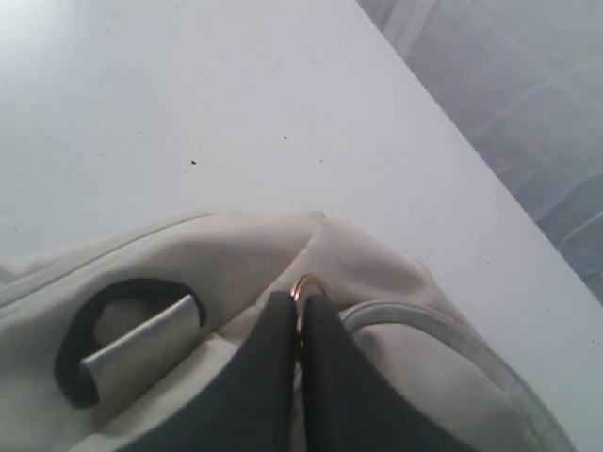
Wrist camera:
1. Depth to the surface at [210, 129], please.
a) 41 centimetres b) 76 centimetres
a
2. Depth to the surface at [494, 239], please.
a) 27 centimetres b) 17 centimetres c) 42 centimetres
c
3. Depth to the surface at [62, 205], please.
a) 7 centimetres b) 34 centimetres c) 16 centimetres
b
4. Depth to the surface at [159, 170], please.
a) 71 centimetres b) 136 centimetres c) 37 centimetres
c
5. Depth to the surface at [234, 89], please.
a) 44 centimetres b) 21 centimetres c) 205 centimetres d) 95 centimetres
a
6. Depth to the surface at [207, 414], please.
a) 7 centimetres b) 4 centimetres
a
